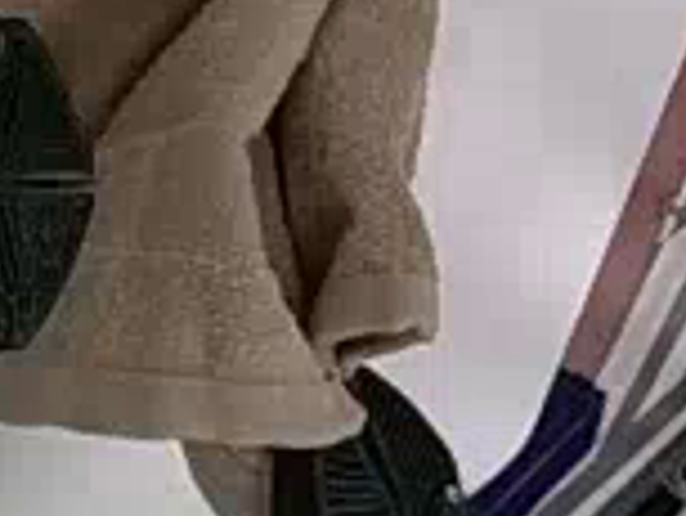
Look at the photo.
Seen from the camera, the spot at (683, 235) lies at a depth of 171.1 inches.
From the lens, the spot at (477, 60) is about 18.5 inches away.
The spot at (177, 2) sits 11.9 inches from the camera.
